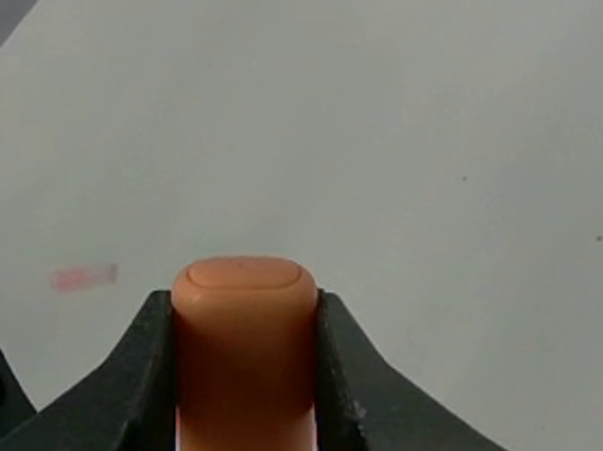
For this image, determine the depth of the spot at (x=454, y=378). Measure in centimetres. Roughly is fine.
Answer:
42 cm.
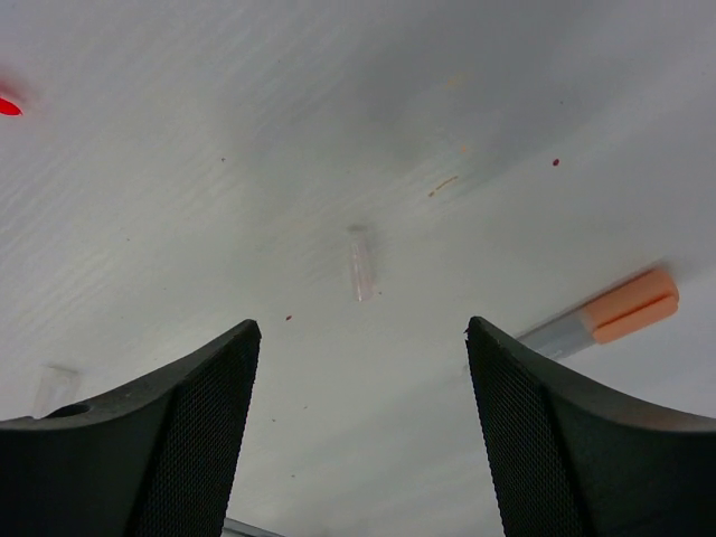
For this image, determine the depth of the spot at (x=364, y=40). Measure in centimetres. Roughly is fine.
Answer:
13 cm.
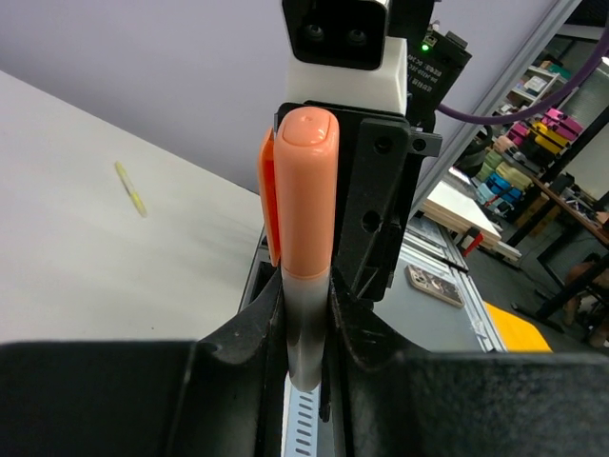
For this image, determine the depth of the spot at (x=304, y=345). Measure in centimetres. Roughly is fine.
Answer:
13 cm.
